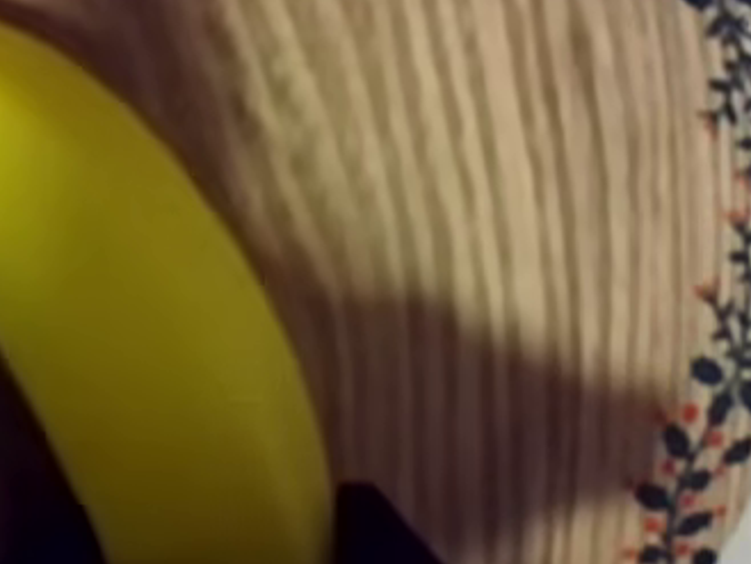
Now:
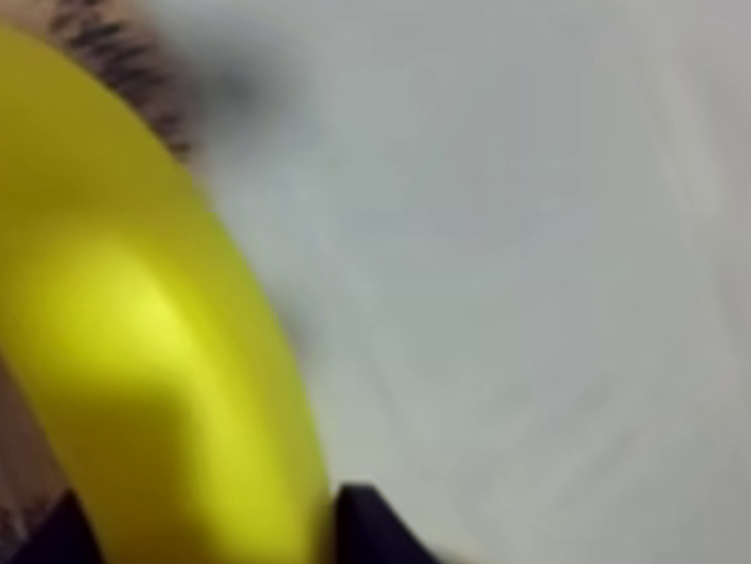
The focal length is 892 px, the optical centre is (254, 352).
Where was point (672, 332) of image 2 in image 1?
out of view
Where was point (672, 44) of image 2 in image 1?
out of view
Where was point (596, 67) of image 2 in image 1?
out of view
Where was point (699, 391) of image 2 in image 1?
out of view
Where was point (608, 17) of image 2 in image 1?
out of view
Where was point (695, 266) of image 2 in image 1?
out of view
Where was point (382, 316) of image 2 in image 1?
out of view
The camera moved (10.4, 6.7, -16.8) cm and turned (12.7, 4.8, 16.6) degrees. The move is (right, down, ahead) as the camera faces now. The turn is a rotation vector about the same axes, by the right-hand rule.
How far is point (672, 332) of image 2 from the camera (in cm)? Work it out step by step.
Match in image 1: out of view, so can't triangulate
Depth by eye ≈ 40.2 cm
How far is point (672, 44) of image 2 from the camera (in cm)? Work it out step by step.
Match in image 1: out of view, so can't triangulate
Depth by eye ≈ 37.8 cm
